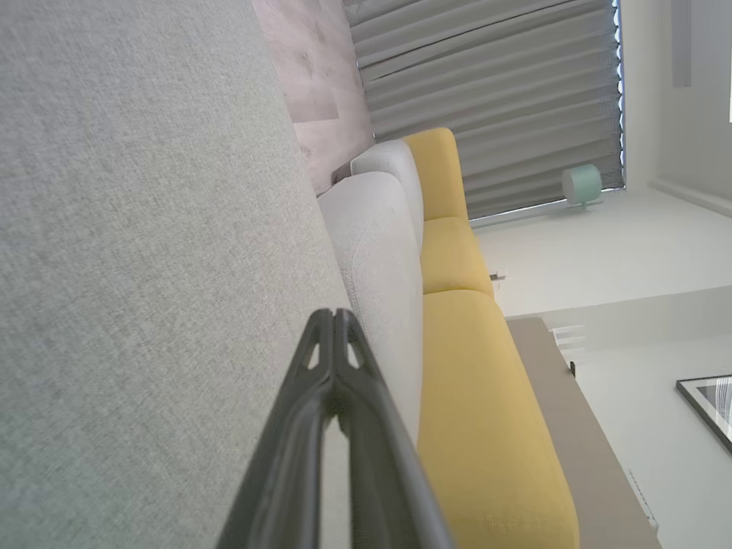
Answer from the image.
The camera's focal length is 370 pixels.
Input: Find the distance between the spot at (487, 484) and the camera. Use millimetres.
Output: 810 mm.
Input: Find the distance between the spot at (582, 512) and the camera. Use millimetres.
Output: 996 mm.
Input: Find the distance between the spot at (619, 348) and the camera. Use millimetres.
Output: 1938 mm.
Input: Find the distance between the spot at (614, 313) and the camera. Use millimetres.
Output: 1881 mm.
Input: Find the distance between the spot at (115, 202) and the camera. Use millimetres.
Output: 142 mm.
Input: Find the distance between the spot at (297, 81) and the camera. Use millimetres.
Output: 1574 mm.
